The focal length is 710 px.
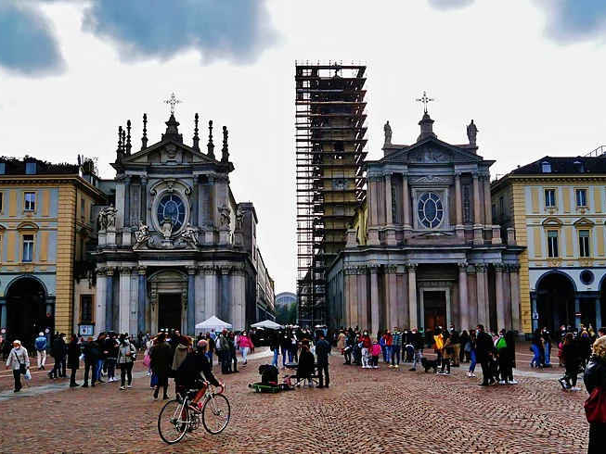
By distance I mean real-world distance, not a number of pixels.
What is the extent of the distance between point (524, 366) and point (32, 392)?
21949 millimetres

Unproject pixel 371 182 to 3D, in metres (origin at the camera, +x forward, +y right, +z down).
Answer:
(57.63, 5.59, -3.66)

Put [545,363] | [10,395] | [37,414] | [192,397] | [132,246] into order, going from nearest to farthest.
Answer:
[192,397] → [37,414] → [10,395] → [545,363] → [132,246]

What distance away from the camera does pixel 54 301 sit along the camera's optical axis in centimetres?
5615

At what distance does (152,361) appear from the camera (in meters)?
21.9

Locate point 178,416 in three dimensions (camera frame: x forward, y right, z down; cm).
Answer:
(1410, -249, 380)

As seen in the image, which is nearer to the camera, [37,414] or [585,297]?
[37,414]

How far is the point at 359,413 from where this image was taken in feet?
58.4

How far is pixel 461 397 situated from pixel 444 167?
38.9 meters

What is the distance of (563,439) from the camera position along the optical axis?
1386cm

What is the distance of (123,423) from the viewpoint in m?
16.5

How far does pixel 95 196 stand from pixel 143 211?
9.36 metres

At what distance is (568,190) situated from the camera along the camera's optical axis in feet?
197

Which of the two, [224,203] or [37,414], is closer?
[37,414]

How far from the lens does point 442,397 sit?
70.4 feet

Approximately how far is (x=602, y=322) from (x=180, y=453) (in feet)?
182

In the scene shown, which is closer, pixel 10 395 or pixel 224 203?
pixel 10 395

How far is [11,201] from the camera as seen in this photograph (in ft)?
188

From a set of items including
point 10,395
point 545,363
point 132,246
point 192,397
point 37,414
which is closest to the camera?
point 192,397

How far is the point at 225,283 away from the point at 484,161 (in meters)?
23.2

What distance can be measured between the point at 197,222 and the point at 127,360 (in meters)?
31.0

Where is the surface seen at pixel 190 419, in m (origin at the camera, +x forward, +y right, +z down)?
(14.57, -2.32, 3.98)

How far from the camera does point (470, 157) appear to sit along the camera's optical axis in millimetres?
57983
